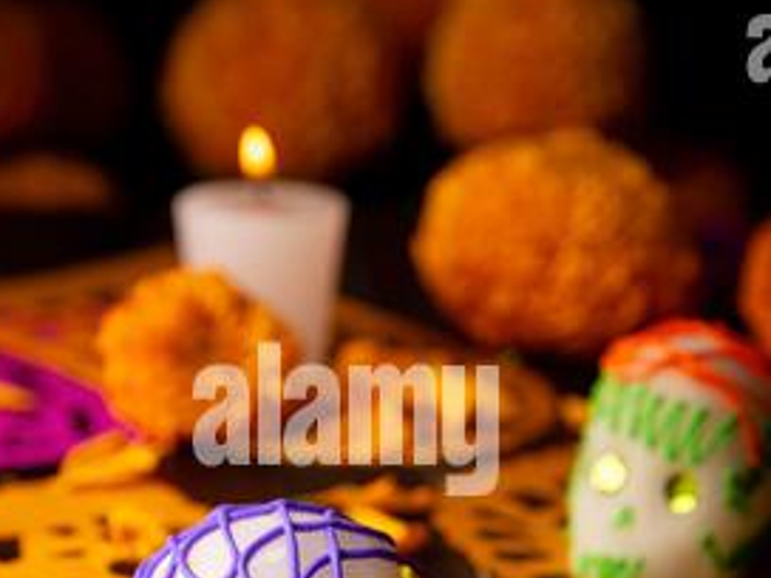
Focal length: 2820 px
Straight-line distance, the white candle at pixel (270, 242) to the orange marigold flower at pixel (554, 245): 0.069 m.
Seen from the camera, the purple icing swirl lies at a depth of 0.476 m.
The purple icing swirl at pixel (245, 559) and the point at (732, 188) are 0.407 m apart.
